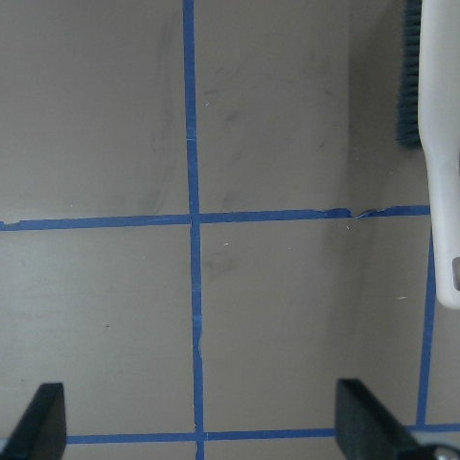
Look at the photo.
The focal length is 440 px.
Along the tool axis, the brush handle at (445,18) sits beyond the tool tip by 21 cm.
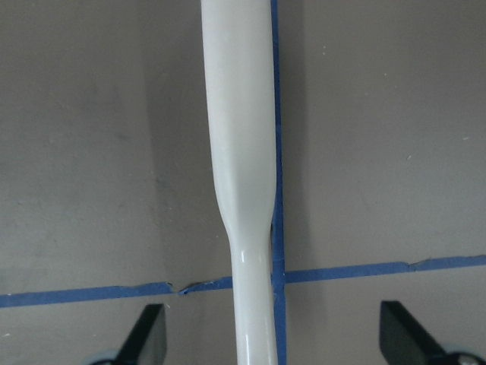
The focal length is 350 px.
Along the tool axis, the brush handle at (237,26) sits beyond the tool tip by 4 cm.
